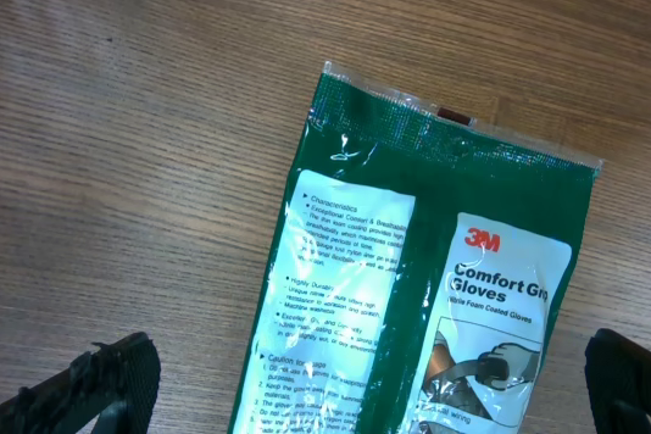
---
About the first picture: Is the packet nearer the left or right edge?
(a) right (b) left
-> a
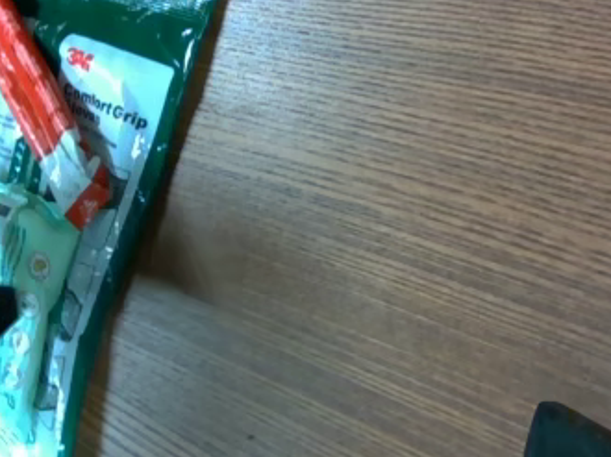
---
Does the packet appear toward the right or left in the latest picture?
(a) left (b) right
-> a
